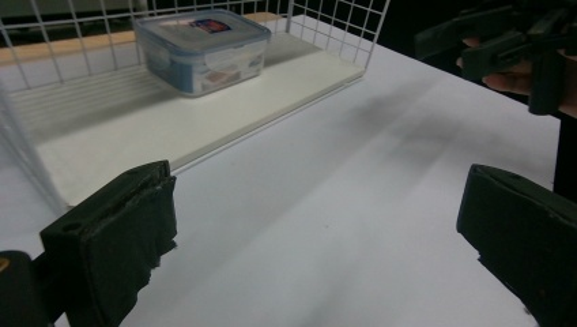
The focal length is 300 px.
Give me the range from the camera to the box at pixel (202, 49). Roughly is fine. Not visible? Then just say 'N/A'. I'd say 268 mm.
